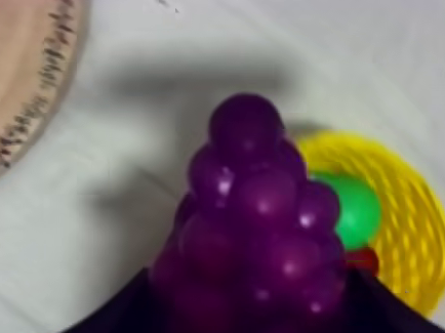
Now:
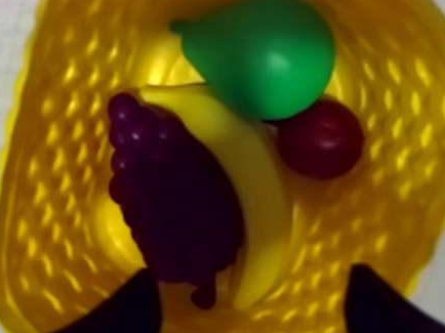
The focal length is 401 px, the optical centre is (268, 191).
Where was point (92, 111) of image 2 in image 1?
hidden
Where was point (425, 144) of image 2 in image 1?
[412, 285]
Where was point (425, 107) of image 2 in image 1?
[417, 264]
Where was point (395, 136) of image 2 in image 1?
[393, 276]
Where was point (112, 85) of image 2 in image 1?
hidden
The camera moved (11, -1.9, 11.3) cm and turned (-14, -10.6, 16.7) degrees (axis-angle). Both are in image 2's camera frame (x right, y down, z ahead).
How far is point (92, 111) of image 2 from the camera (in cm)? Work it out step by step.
Same point in image 1: hidden, so can't triangulate
Depth: about 17.7 cm
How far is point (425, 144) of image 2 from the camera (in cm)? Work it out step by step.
Same point in image 1: (412, 285)
Lens distortion: too large to triangulate
Depth: about 18.0 cm
